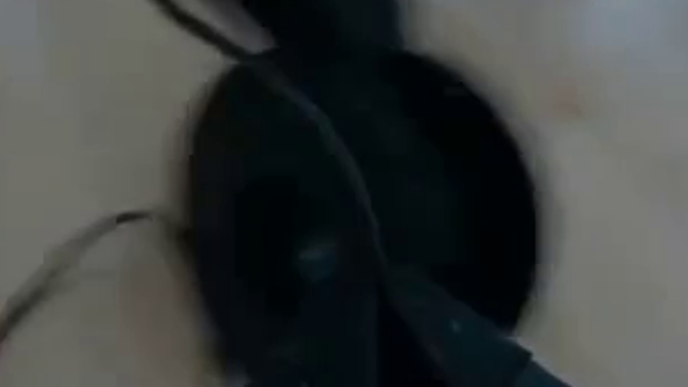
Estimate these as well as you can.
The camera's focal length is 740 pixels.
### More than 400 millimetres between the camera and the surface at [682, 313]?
No.

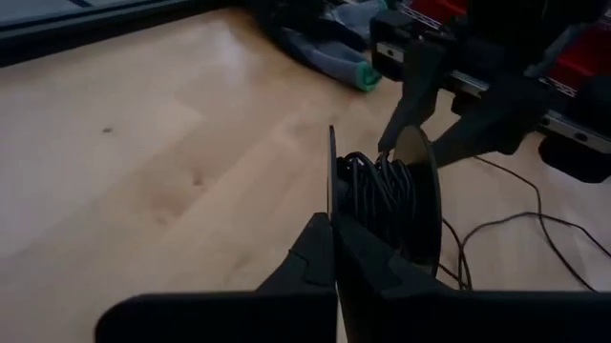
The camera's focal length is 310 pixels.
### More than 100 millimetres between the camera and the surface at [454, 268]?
Yes.

